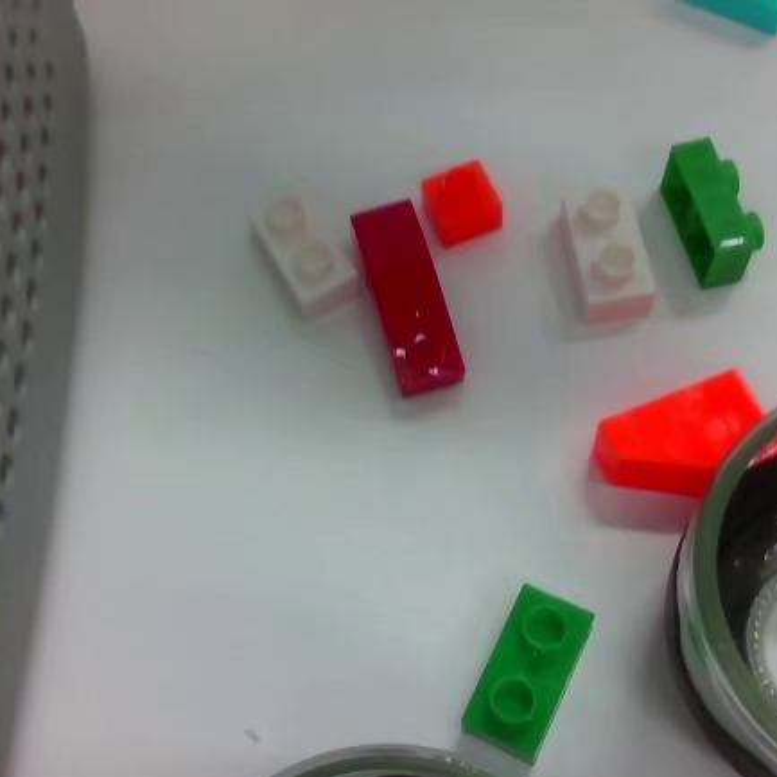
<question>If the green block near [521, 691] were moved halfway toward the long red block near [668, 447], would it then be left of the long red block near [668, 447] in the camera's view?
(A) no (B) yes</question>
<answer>B</answer>
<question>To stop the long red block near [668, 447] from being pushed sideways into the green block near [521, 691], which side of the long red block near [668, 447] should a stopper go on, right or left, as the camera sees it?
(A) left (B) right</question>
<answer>A</answer>
